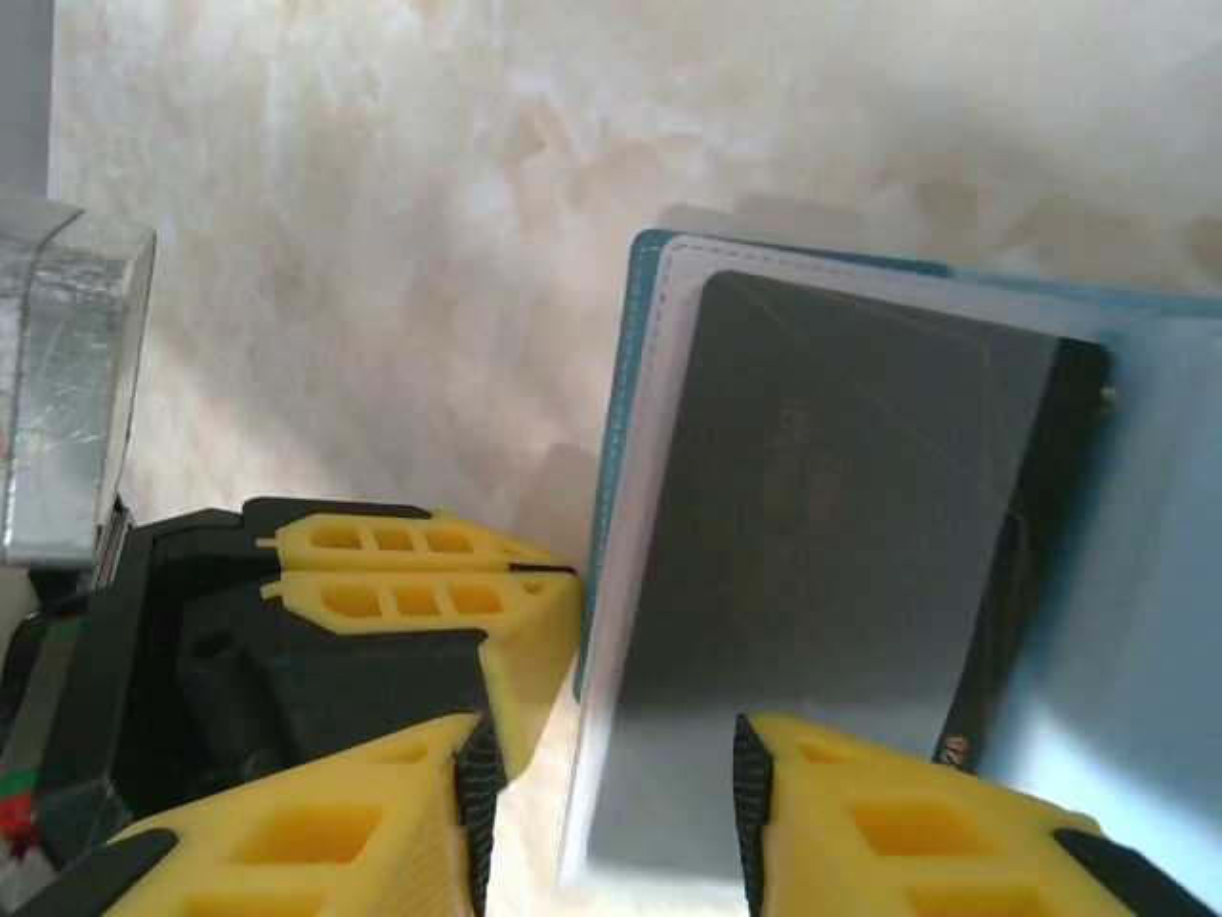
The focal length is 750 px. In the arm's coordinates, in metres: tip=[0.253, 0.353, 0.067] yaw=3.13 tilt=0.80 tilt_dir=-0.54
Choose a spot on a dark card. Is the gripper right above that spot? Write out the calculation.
Dark card: pixel (841, 575)
Going straight down, the gripper lands at: (716, 698)
Error right in the picture: about 0.015 m
Error up in the picture: about 0.019 m
Picture right, in the arm's axes = (cos(yaw), sin(yaw)) = (cos(3.13), sin(3.13)) = (-1.000, 0.012)
Picture up, in the arm's axes = (-sin(yaw), cos(yaw)) = (-0.012, -1.000)
Move = error right * picture right + error up * picture up = 0.015 * (-1.000, 0.012) + 0.019 * (-0.012, -1.000) = (-0.015, -0.019) m
Target = tip + move = (0.253, 0.353) + (-0.015, -0.019) = (0.238, 0.334) m
Distance to move = sqrt((-0.015)^2 + (-0.019)^2) = 0.024 m
Lined up (within 0.02 m)? 0.024 >= 0.02, so no
